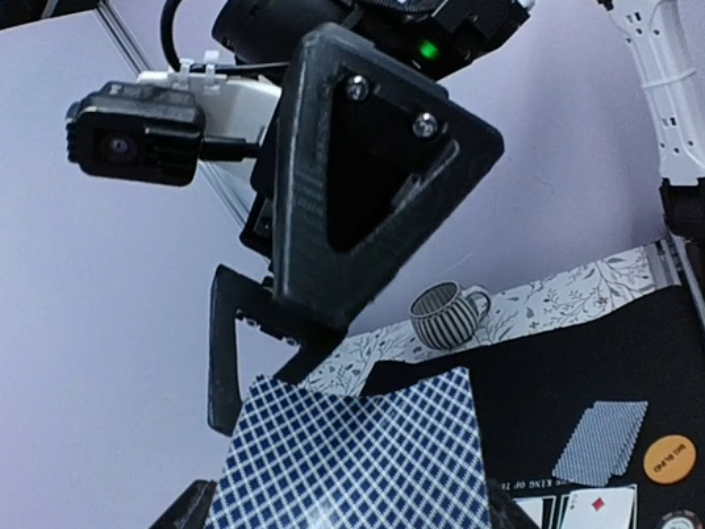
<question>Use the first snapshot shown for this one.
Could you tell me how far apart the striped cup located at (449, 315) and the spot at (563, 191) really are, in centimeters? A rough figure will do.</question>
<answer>roughly 28 centimeters</answer>
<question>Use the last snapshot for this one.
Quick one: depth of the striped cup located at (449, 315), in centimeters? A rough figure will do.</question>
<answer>roughly 63 centimeters</answer>
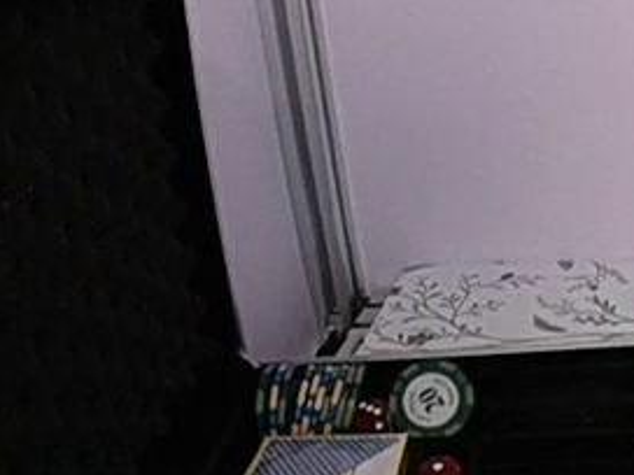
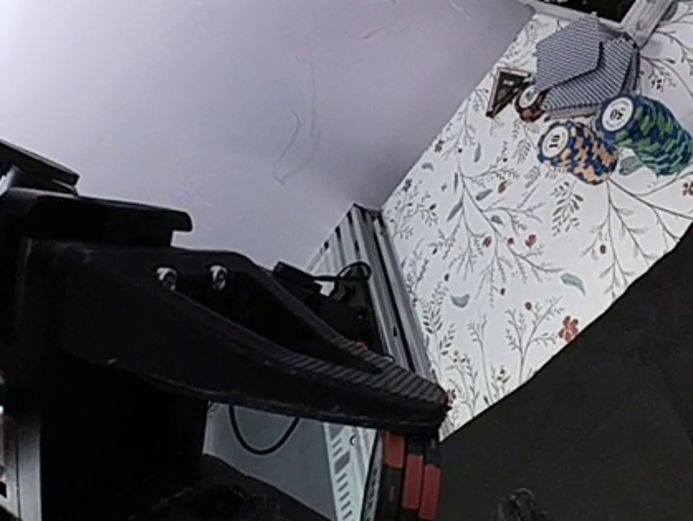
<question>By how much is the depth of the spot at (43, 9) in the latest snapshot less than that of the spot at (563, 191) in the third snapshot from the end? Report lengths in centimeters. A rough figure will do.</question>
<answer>9 centimeters</answer>
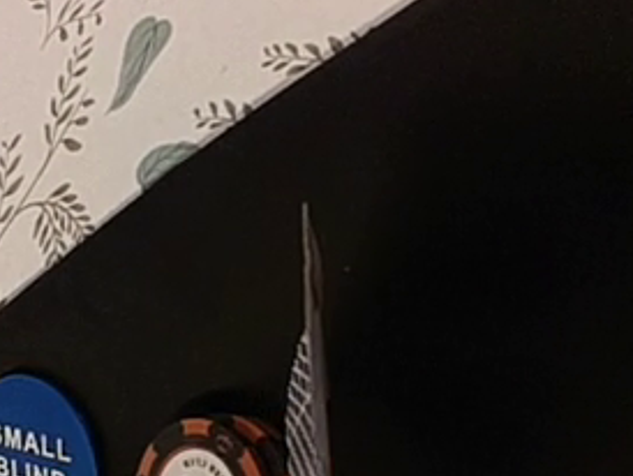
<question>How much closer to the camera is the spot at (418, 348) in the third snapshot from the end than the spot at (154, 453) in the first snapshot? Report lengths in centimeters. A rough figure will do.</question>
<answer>20 centimeters</answer>
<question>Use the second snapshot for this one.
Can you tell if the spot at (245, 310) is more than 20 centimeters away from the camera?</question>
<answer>yes</answer>
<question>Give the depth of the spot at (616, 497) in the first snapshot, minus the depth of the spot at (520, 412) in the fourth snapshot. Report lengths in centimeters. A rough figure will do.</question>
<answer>16 centimeters</answer>
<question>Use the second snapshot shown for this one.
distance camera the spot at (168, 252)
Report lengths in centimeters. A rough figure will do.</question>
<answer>roughly 32 centimeters</answer>
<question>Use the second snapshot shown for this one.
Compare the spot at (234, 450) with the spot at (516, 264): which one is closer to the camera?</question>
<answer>the spot at (234, 450)</answer>
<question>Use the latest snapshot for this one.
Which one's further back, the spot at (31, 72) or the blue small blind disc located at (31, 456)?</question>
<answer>the spot at (31, 72)</answer>
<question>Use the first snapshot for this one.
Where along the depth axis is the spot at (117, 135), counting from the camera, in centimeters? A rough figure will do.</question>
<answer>roughly 14 centimeters</answer>
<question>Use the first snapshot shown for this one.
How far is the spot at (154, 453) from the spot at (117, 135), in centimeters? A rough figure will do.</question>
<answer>roughly 66 centimeters</answer>
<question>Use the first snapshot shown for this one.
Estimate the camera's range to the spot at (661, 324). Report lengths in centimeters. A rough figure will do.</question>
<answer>roughly 42 centimeters</answer>
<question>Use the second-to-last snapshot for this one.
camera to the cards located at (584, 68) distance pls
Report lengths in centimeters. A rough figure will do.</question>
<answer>roughly 43 centimeters</answer>
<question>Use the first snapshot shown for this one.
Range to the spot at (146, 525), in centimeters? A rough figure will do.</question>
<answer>roughly 58 centimeters</answer>
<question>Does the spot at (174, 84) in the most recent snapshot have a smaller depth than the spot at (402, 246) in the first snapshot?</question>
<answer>no</answer>
